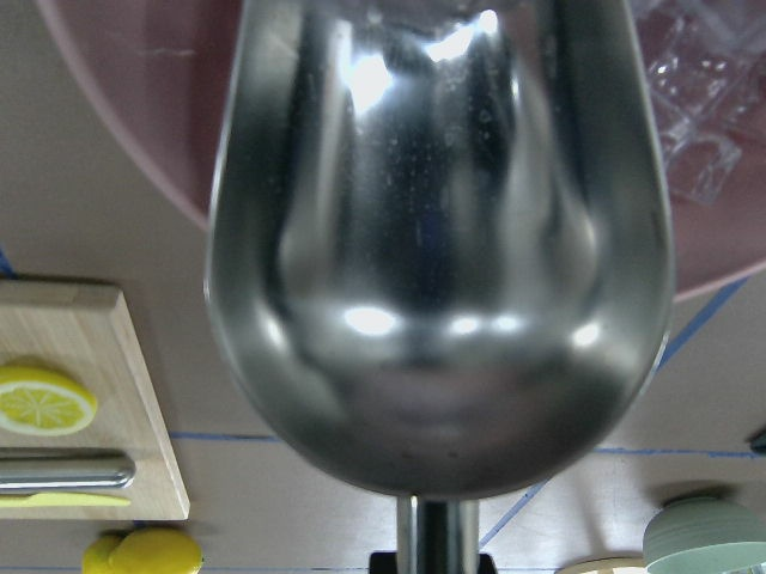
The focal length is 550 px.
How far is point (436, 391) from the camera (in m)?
0.101
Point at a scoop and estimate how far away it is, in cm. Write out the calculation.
Pixel: (439, 286)
Edge pixels: (208, 258), (670, 258)
Size in pixels = 670 - 208 = 462 px
Actual size ≈ 9.0 cm
Depth = focal length * actual size / size in pixels = 550 * 9.0 / 462 = 10.7 cm
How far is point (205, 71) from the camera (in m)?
0.133
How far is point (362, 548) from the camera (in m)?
0.684
